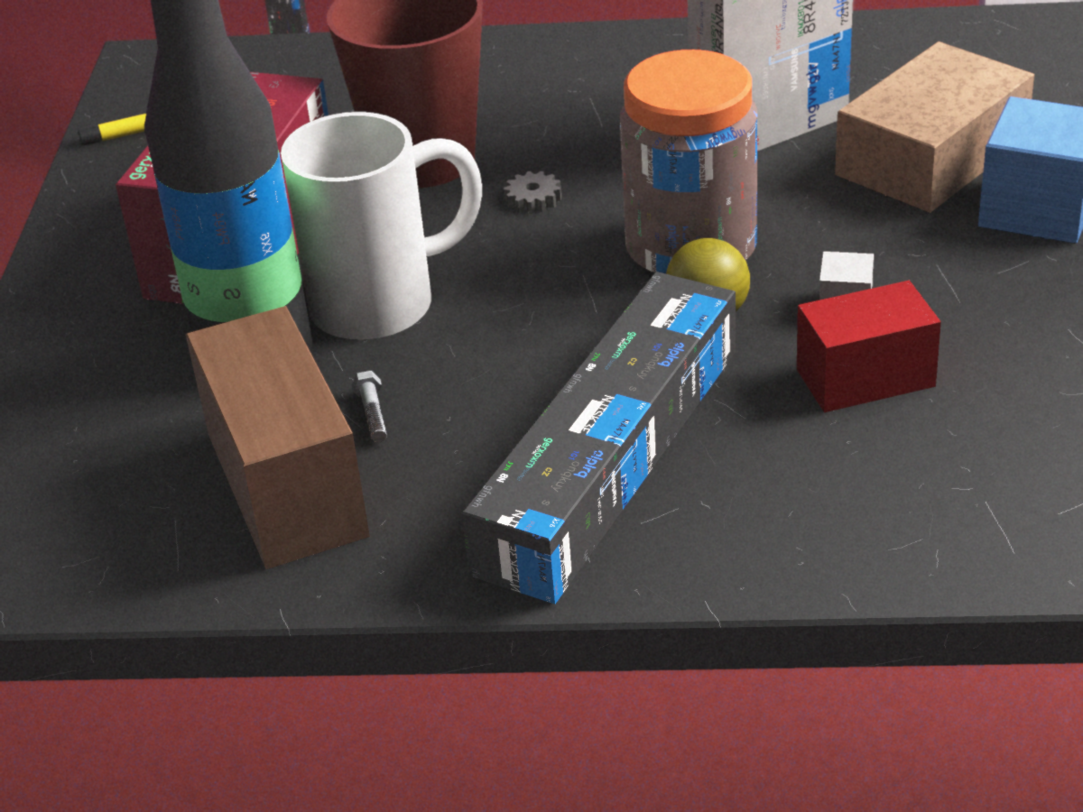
How far back from the lens is the spot at (336, 323)? -> Around 99.4 cm
the box at (599, 438) further than 51 cm from cam
Return a boolean. -> True
Tell me the distance between the camera and the cup at (413, 72). -> Around 104.7 cm
checking depth order, the spot at (505, 32) or the block at (867, 346) nearer the camera? -> The block at (867, 346)
Between the spot at (534, 482) and the spot at (88, 96), what's closest to the camera? -> The spot at (534, 482)
The spot at (419, 176) and the spot at (479, 643): which is further from the camera? -> The spot at (419, 176)
